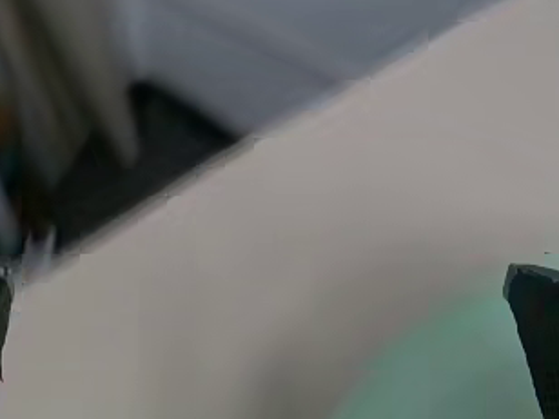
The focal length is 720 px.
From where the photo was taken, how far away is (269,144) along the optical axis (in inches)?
11.53

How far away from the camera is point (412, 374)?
0.198 metres

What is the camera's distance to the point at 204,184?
274 mm

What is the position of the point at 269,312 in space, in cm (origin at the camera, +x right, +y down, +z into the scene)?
(-0.3, 3.3, 22.5)

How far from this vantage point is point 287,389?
20.5cm

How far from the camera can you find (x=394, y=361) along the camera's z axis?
0.197 meters

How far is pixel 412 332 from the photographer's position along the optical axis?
0.670 feet

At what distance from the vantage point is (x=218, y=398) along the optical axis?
202 millimetres

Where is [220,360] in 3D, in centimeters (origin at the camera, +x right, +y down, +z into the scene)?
(-1.8, 4.5, 21.2)

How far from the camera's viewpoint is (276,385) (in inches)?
8.08

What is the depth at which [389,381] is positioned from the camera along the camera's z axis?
19.4 cm
